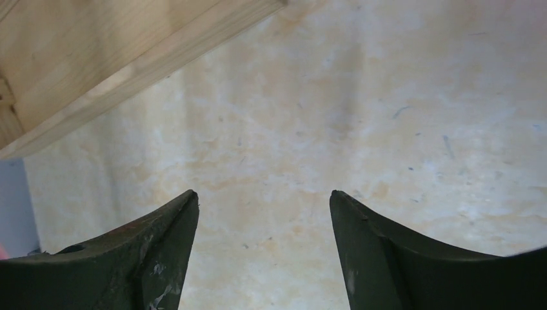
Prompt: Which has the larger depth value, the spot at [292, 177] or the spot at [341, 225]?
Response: the spot at [292, 177]

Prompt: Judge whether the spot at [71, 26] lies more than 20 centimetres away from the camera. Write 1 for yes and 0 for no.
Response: 1

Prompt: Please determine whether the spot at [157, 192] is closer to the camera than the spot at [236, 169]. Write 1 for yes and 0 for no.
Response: 0

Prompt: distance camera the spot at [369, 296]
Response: 9.5 centimetres

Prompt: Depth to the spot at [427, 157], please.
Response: 27.2 centimetres

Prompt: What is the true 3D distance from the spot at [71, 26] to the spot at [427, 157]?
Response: 51.3 centimetres

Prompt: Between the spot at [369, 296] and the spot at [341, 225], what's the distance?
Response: 3.8 centimetres

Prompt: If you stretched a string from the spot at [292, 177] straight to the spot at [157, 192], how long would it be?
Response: 22.5 centimetres

